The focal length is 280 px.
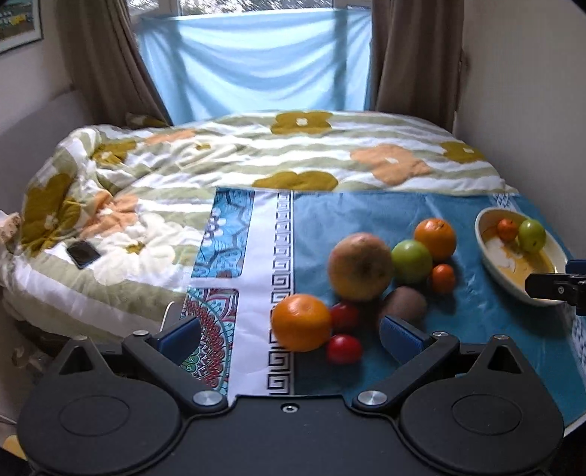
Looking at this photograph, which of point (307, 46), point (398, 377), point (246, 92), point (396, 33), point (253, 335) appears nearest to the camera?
point (398, 377)

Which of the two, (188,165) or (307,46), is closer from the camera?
(188,165)

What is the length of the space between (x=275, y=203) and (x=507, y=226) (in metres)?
0.39

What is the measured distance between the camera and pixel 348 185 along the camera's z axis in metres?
0.82

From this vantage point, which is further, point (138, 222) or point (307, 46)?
point (307, 46)

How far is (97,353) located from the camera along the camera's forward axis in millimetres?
70

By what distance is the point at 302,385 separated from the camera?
236 mm

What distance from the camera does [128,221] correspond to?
76.0cm

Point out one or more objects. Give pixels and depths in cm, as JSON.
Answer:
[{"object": "green apple", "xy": [412, 256], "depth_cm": 29.7}, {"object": "blue cloth", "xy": [370, 216], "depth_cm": 41.8}, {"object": "flowered quilt", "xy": [295, 160], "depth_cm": 93.3}, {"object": "large reddish apple", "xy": [360, 267], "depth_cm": 27.1}, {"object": "kiwi", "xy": [403, 304], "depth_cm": 26.0}, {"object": "dark phone", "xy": [82, 254], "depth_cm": 64.1}]

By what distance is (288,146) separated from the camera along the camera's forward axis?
1.03m

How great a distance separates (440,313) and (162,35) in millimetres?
1785

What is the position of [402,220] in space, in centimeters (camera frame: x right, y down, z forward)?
(17.0, -2.8, 40.9)

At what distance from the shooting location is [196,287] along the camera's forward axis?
0.32 metres

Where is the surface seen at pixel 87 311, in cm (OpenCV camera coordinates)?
(-50.4, 17.2, 52.8)

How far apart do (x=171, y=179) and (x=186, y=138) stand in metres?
0.28

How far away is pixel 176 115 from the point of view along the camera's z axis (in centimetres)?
151.0

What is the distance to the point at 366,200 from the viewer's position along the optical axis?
0.45m

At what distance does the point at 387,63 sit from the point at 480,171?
2.608ft
